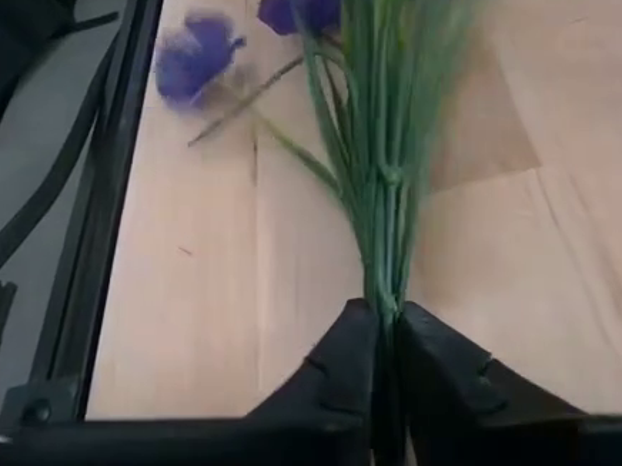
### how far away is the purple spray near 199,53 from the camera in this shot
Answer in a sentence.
The distance between the lens and the purple spray near 199,53 is 140 millimeters.

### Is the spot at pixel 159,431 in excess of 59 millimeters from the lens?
no

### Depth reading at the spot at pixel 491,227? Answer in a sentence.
In this image, the depth of the spot at pixel 491,227 is roughly 91 millimeters.

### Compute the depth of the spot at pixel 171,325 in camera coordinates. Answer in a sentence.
The scene depth at the spot at pixel 171,325 is 110 millimeters.

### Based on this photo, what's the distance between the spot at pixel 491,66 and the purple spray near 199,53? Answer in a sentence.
Measured in 3D, the distance from the spot at pixel 491,66 to the purple spray near 199,53 is 84 millimeters.

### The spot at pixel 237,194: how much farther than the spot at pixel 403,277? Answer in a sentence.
The offset in depth of the spot at pixel 237,194 relative to the spot at pixel 403,277 is 22 millimeters.

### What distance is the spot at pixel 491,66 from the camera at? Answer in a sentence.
The distance from the camera to the spot at pixel 491,66 is 110 millimeters.

